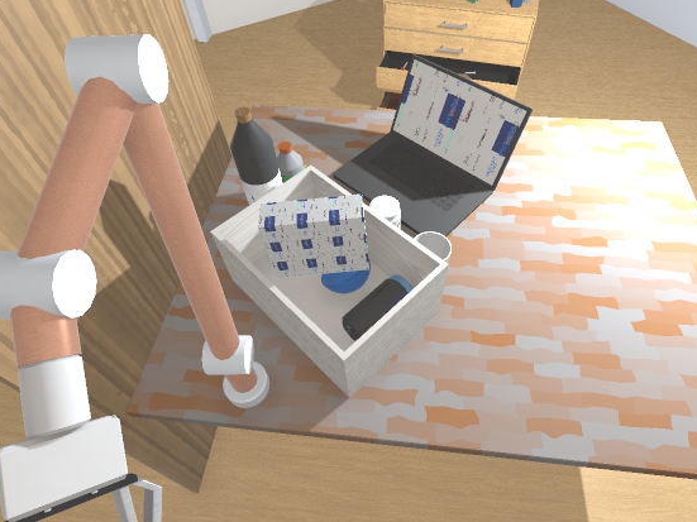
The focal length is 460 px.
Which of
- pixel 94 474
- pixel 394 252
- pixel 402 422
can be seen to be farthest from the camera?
pixel 394 252

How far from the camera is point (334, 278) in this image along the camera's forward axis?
101.5 centimetres

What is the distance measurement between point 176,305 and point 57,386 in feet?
2.052

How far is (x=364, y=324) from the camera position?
0.878 m

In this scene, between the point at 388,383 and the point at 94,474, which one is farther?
the point at 388,383

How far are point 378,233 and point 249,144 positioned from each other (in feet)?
1.026

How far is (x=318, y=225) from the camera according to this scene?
82.2 cm

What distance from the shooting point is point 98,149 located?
1.387 ft

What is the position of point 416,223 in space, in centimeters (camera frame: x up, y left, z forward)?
(9.1, -16.3, 109.3)

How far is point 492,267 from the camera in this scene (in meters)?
1.022

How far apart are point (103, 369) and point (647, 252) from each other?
4.024 feet

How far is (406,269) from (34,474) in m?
0.686

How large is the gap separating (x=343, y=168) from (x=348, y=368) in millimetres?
616

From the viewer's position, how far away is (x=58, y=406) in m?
0.394

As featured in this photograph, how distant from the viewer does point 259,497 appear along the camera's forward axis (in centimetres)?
155.2

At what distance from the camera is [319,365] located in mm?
896

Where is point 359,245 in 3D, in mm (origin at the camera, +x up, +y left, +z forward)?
(29, -22, 870)

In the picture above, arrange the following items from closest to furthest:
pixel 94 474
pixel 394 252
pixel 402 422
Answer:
pixel 94 474 < pixel 402 422 < pixel 394 252

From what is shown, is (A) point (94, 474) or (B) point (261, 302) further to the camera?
(B) point (261, 302)

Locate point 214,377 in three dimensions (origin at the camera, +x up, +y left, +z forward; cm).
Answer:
(-22.6, 26.0, 90.8)

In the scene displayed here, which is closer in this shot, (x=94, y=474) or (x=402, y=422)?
(x=94, y=474)

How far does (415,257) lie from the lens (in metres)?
0.880

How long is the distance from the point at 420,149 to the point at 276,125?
43.5 centimetres
